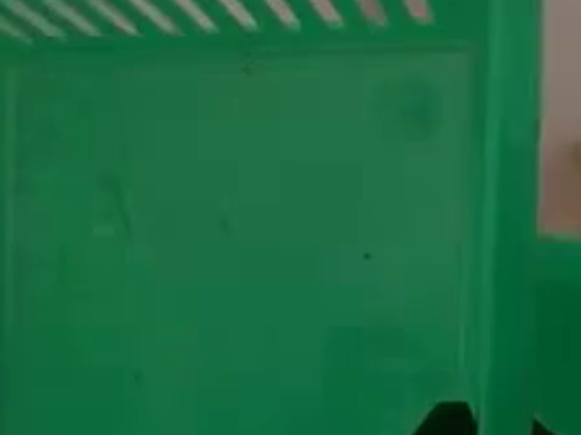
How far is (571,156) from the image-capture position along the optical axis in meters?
0.370

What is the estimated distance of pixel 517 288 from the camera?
80mm

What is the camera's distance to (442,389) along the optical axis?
16.5 cm

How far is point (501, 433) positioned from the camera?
0.077 m

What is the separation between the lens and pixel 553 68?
1.227 ft
